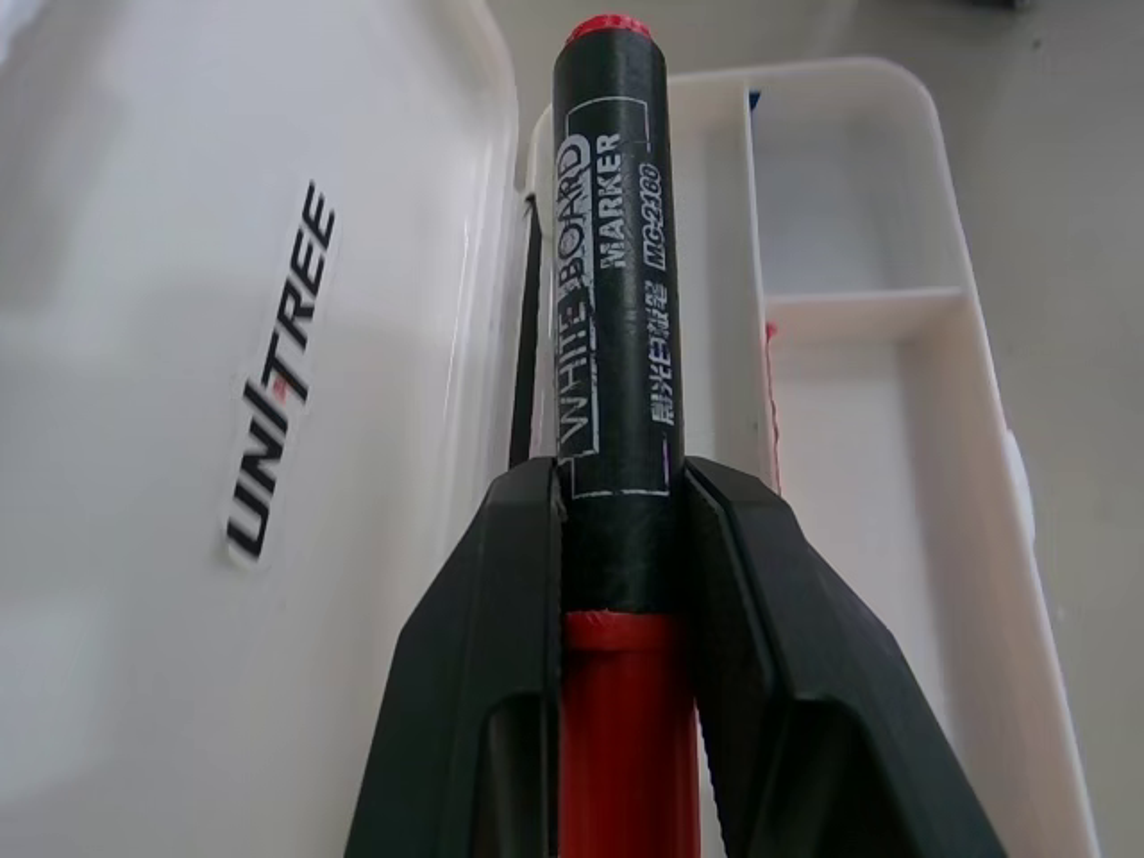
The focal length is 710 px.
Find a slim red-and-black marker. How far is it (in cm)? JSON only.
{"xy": [630, 787], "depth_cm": 7.9}
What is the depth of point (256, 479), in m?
0.102
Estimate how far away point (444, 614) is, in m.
0.066
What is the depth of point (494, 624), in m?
0.064
